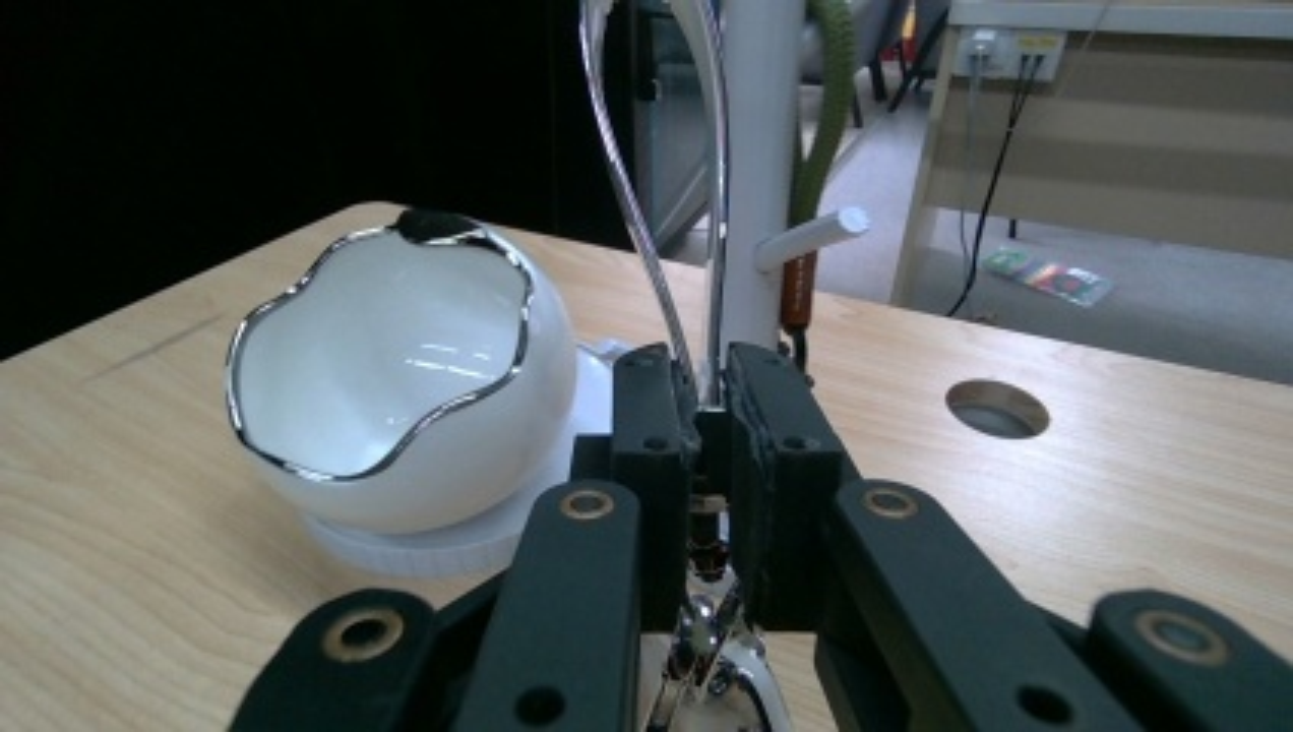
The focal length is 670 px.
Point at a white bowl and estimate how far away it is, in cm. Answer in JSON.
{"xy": [401, 367], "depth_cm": 30.8}
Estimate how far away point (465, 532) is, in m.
0.269
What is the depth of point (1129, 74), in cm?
113.1
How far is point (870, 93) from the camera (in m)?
3.276
